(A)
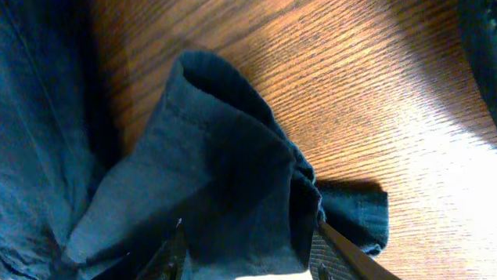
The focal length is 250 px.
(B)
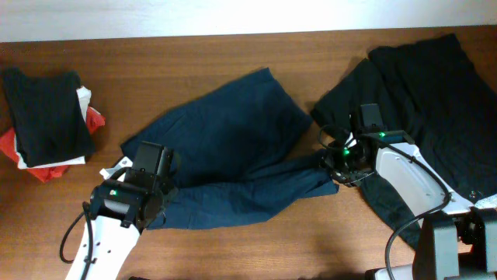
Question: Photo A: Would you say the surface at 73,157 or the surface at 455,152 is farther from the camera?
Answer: surface at 73,157

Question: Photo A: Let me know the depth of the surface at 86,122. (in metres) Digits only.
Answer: 0.152

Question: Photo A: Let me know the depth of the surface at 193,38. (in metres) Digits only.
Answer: 0.126

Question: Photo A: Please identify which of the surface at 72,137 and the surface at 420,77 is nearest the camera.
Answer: surface at 420,77

